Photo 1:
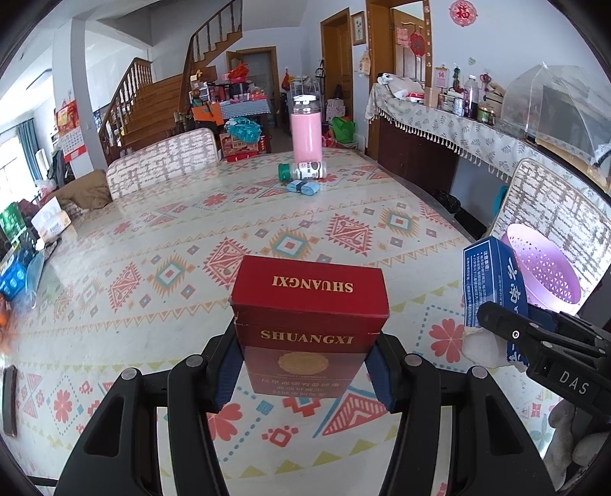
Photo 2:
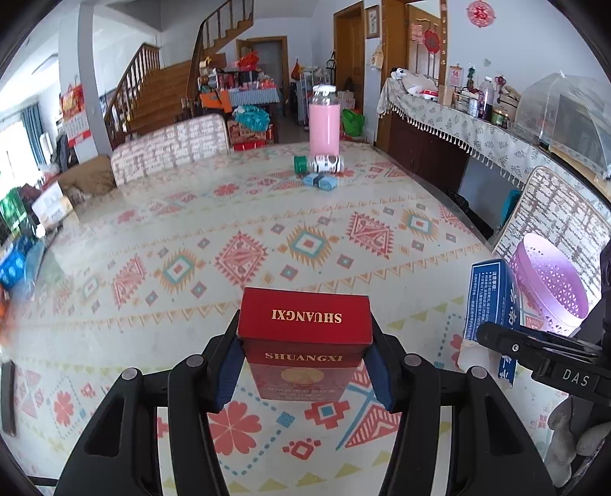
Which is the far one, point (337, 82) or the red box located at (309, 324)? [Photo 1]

point (337, 82)

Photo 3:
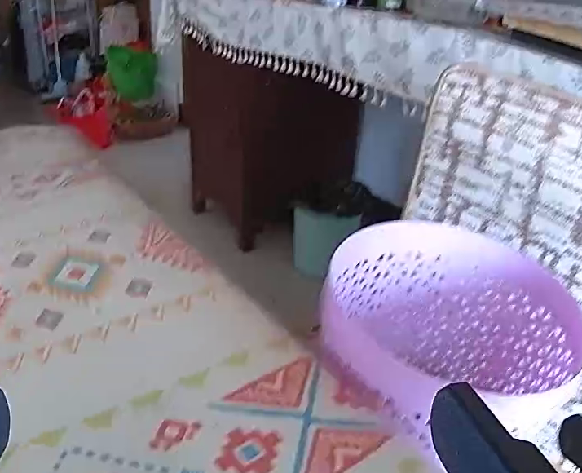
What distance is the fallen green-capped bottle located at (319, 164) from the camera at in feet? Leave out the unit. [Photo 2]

1.5

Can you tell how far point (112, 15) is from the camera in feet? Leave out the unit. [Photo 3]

10.9

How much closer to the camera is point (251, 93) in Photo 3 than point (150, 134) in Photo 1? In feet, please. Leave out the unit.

3.8

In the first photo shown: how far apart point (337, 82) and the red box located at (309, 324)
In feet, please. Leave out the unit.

13.5

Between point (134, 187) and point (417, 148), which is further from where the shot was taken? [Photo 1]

point (417, 148)

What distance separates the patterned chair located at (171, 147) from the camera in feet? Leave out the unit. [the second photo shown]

1.9

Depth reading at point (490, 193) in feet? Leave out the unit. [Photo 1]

4.1

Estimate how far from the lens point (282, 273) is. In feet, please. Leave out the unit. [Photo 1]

0.3

